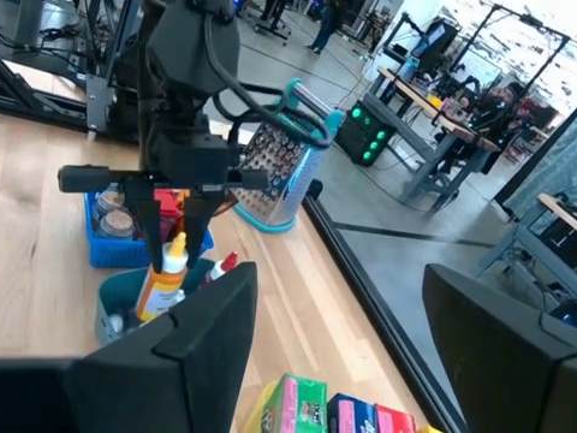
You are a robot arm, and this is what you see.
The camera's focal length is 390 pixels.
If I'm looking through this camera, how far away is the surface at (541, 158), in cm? 450.6 centimeters.
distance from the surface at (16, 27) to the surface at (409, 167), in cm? 337.1 centimeters.
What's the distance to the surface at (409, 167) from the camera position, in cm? 404.9 centimeters.
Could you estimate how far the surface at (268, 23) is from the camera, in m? 5.144 meters.
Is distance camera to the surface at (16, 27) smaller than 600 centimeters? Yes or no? Yes.
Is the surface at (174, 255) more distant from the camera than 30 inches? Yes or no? No.
